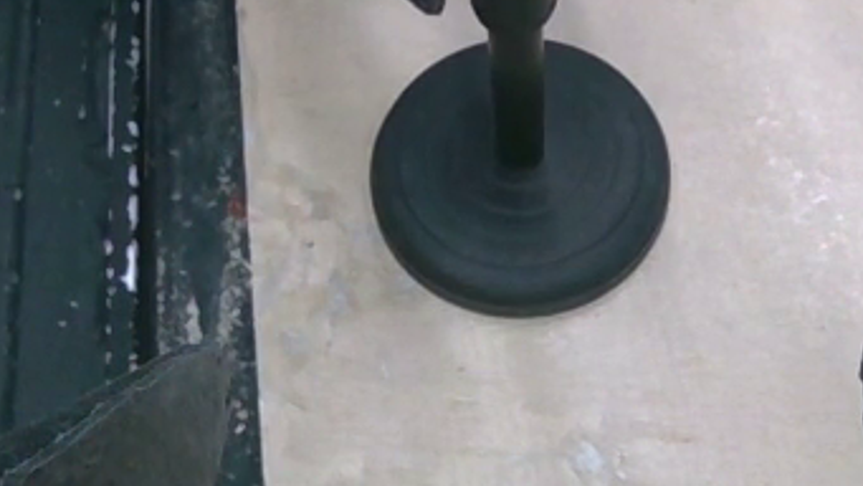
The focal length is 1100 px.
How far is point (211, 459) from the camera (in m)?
0.14
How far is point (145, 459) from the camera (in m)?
0.12
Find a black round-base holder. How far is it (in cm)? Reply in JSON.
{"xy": [515, 239], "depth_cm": 38.2}
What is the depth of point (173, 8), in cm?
45.0
